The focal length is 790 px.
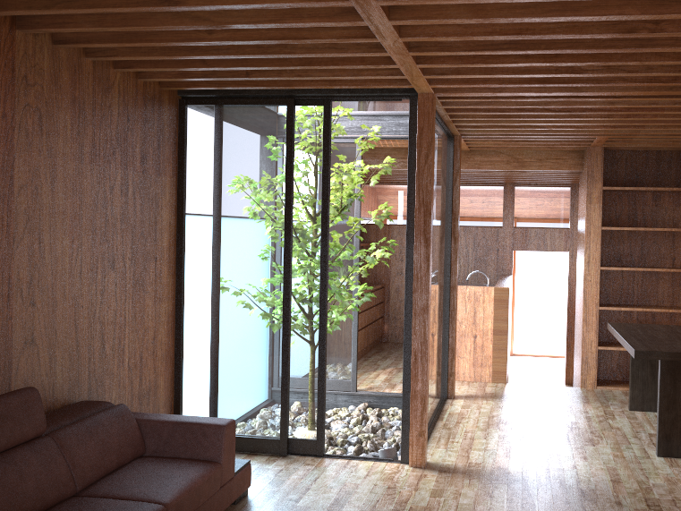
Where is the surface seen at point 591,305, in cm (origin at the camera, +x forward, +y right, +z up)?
(740, 237, -48)

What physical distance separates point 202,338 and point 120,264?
3.00 feet

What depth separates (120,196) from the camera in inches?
177

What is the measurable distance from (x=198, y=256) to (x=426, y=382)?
5.50ft

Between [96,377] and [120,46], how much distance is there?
1.72 meters

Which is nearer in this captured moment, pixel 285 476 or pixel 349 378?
pixel 285 476

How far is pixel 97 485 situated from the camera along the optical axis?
3523 millimetres

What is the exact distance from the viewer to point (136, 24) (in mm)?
3430

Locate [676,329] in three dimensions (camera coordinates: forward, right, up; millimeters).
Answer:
(6216, 2685, -595)

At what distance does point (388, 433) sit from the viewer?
6125mm

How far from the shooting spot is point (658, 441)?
5.14m

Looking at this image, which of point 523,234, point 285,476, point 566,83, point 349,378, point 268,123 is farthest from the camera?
point 523,234

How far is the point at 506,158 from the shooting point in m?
7.98

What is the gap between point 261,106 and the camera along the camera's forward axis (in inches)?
200

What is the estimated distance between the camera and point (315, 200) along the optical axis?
5.06 m

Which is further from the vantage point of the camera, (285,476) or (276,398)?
(276,398)

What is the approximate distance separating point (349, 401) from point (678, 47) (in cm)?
451

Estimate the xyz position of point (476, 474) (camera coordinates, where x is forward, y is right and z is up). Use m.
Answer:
(4.73, 0.82, -1.32)

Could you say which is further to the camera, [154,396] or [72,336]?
[154,396]

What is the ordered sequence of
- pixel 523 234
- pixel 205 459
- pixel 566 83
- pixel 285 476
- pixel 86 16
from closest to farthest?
pixel 86 16
pixel 205 459
pixel 566 83
pixel 285 476
pixel 523 234

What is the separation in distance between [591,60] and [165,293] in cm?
290

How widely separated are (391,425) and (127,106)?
11.0 feet

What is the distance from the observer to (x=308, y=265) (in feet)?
16.7
